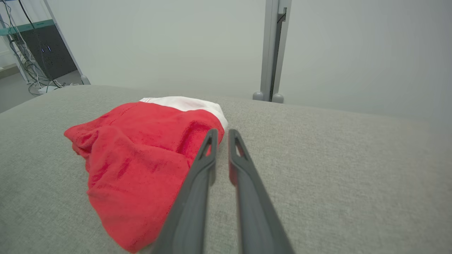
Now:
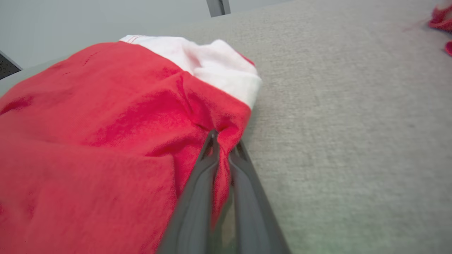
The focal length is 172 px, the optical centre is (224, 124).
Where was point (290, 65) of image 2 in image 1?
[355, 195]
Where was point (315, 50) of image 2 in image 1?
[375, 186]
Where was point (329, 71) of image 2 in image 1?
[389, 214]
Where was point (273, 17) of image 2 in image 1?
[334, 131]
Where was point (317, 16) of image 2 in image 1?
[374, 146]
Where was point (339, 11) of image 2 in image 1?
[392, 146]
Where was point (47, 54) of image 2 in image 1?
[111, 71]
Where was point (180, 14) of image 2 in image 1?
[236, 78]
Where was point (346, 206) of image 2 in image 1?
out of view
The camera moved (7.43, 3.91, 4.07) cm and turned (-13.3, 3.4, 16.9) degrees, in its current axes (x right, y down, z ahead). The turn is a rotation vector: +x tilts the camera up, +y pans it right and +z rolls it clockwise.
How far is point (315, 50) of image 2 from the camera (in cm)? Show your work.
In image 1: (375, 186)
Lens distortion: too large to triangulate
Depth ≈ 14.4 cm
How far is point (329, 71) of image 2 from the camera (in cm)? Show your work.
In image 1: (389, 214)
Lens distortion: too large to triangulate
Depth ≈ 12.4 cm
